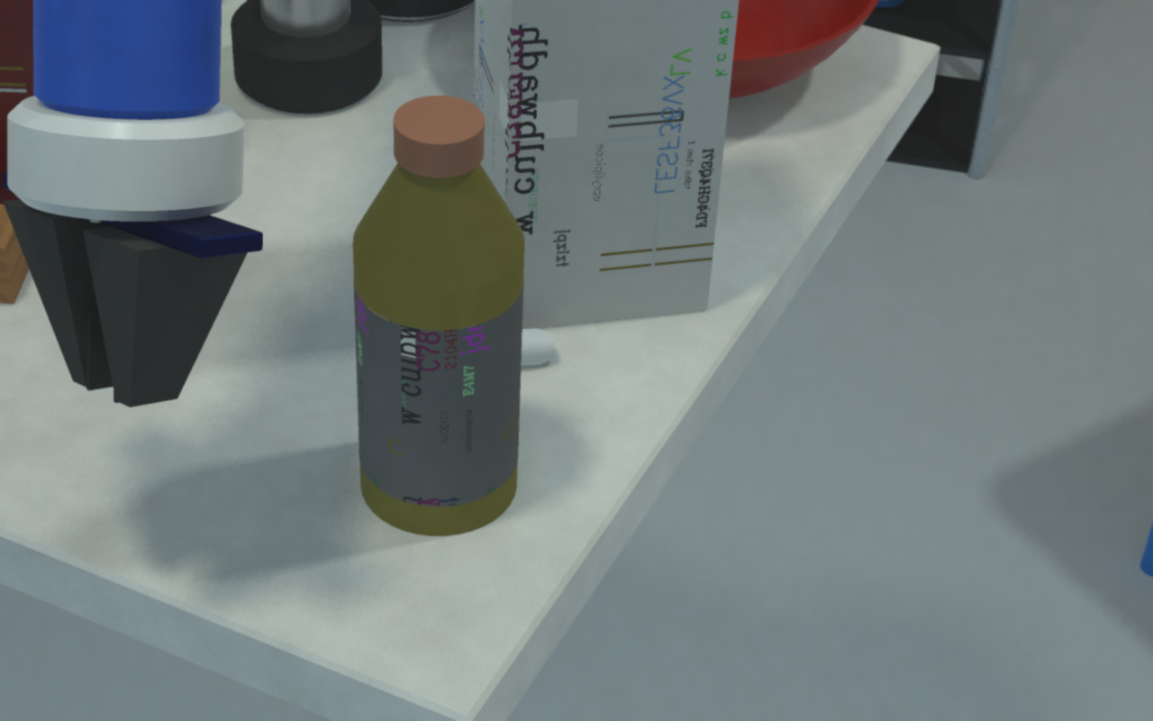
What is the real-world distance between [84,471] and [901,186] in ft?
5.99

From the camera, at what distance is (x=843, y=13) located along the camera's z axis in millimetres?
1019

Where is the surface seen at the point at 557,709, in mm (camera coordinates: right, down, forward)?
(-17, 307, 1828)

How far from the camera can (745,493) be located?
2057 millimetres

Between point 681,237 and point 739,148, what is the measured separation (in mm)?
140

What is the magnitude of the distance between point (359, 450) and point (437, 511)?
3.8 cm

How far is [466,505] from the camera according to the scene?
2.475ft

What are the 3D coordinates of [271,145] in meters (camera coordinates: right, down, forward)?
(-0.141, -0.099, 0.958)

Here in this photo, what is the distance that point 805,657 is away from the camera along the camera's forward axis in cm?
188.9

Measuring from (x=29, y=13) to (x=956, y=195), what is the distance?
1.78m

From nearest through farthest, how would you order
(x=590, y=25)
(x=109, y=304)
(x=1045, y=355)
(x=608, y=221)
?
1. (x=109, y=304)
2. (x=590, y=25)
3. (x=608, y=221)
4. (x=1045, y=355)

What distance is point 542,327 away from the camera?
85.9cm

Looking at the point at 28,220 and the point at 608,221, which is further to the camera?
the point at 608,221

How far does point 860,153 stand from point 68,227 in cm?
43.7

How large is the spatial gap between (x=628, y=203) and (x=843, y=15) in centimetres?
24.3

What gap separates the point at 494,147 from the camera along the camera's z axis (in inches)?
32.71

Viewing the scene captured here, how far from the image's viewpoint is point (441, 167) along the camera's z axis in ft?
2.22

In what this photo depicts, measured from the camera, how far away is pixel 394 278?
693mm

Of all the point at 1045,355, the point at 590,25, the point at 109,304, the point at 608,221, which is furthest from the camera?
the point at 1045,355

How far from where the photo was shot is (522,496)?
78.0 cm

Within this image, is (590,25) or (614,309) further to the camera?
(614,309)

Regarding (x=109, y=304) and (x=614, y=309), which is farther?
(x=614, y=309)

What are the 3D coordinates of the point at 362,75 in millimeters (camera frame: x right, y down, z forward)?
(-101, -134, 978)
